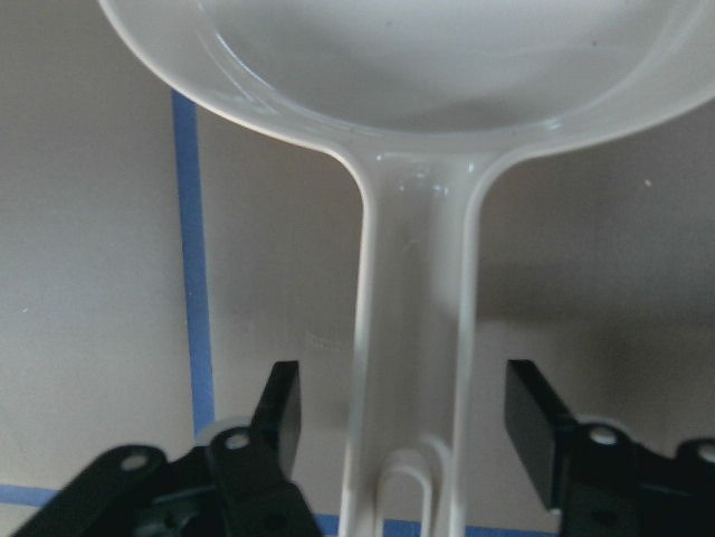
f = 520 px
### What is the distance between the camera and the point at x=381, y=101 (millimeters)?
About 190 mm.

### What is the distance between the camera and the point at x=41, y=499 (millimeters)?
About 236 mm.

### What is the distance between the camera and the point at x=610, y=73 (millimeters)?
About 179 mm.

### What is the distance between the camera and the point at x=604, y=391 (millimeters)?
About 201 mm.

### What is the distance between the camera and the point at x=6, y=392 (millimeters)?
About 232 mm.

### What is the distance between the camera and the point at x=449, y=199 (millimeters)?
About 150 mm.

